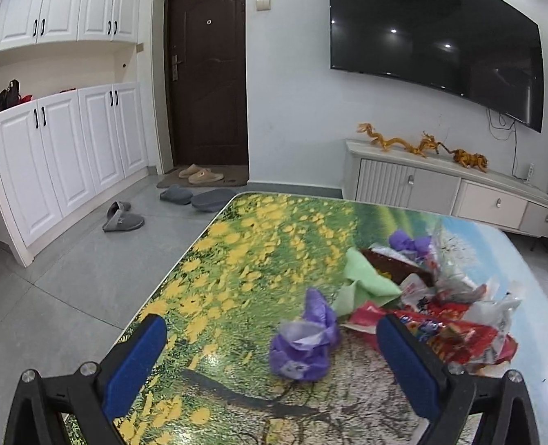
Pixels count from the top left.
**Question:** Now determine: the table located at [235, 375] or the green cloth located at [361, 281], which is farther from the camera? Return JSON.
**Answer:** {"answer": "green cloth"}

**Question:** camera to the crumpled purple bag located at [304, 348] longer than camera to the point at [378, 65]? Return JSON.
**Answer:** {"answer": false}

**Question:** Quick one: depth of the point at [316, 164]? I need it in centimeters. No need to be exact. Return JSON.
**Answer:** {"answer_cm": 150}

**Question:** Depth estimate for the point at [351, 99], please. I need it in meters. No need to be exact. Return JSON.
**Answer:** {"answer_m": 1.26}

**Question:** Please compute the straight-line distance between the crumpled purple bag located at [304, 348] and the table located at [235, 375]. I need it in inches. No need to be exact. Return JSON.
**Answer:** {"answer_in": 3}

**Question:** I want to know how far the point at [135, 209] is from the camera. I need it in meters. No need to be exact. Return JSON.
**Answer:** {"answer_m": 1.56}

